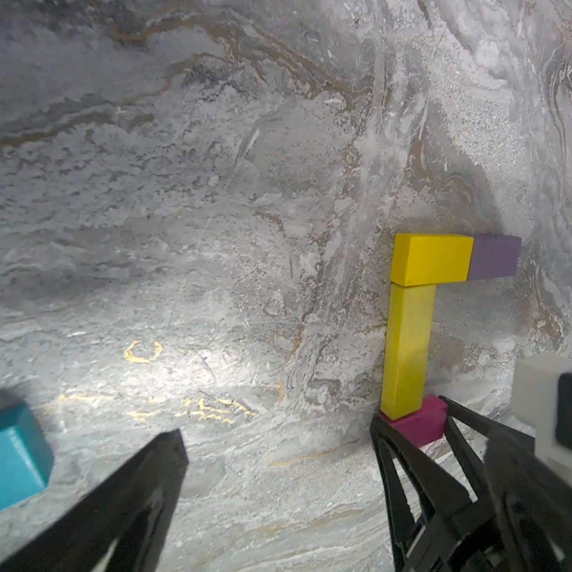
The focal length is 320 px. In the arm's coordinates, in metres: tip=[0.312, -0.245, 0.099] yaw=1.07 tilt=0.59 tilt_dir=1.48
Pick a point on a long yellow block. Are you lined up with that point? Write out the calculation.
Long yellow block: at (409, 301)
Where the gripper would land: (246, 338)
Gap right in the image ~ 0.100 m
Gap up in the image ~ 0.006 m
Image right, in the arm's axes = (cos(yaw), sin(yaw)) = (cos(1.07), sin(1.07)) = (0.480, 0.877)
Image up, in the arm's axes = (-sin(yaw), cos(yaw)) = (-0.877, 0.480)
Move = gap right * image right + gap up * image up = 0.100 * (0.480, 0.877) + 0.006 * (-0.877, 0.480) = (0.043, 0.091) m
Target = tip + move = (0.312, -0.245) + (0.043, 0.091) = (0.355, -0.154) m
Distance to move = sqrt(0.043**2 + 0.091**2) = 0.101 m
Lined up (within 0.02 m)? 0.101 >= 0.02, so no
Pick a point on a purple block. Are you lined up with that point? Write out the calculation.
Purple block: at (495, 251)
Where the gripper would land: (246, 338)
Gap right in the image ~ 0.182 m
Gap up in the image ~ 0.028 m
Image right, in the arm's axes = (cos(yaw), sin(yaw)) = (cos(1.07), sin(1.07)) = (0.480, 0.877)
Image up, in the arm's axes = (-sin(yaw), cos(yaw)) = (-0.877, 0.480)
Move = gap right * image right + gap up * image up = 0.182 * (0.480, 0.877) + 0.028 * (-0.877, 0.480) = (0.063, 0.173) m
Target = tip + move = (0.312, -0.245) + (0.063, 0.173) = (0.375, -0.072) m
Distance to move = sqrt(0.063**2 + 0.173**2) = 0.184 m
Lined up (within 0.02 m)? 0.184 >= 0.02, so no
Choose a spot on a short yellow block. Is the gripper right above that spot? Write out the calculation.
Short yellow block: at (432, 259)
Where the gripper would land: (246, 338)
Gap right in the image ~ 0.116 m
Gap up in the image ~ 0.029 m
Image right, in the arm's axes = (cos(yaw), sin(yaw)) = (cos(1.07), sin(1.07)) = (0.480, 0.877)
Image up, in the arm's axes = (-sin(yaw), cos(yaw)) = (-0.877, 0.480)
Move = gap right * image right + gap up * image up = 0.116 * (0.480, 0.877) + 0.029 * (-0.877, 0.480) = (0.030, 0.116) m
Target = tip + move = (0.312, -0.245) + (0.030, 0.116) = (0.342, -0.129) m
Distance to move = sqrt(0.030**2 + 0.116**2) = 0.120 m
Lined up (within 0.02 m)? 0.120 >= 0.02, so no
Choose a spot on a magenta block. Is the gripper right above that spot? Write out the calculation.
Magenta block: at (422, 425)
Where the gripper would land: (246, 338)
Gap right in the image ~ 0.119 m
Gap up in the image ~ -0.089 m
Image right, in the arm's axes = (cos(yaw), sin(yaw)) = (cos(1.07), sin(1.07)) = (0.480, 0.877)
Image up, in the arm's axes = (-sin(yaw), cos(yaw)) = (-0.877, 0.480)
Move = gap right * image right + gap up * image up = 0.119 * (0.480, 0.877) + (-0.089) * (-0.877, 0.480) = (0.135, 0.062) m
Target = tip + move = (0.312, -0.245) + (0.135, 0.062) = (0.447, -0.183) m
Distance to move = sqrt(0.135**2 + 0.062**2) = 0.149 m
Lined up (within 0.02 m)? 0.149 >= 0.02, so no
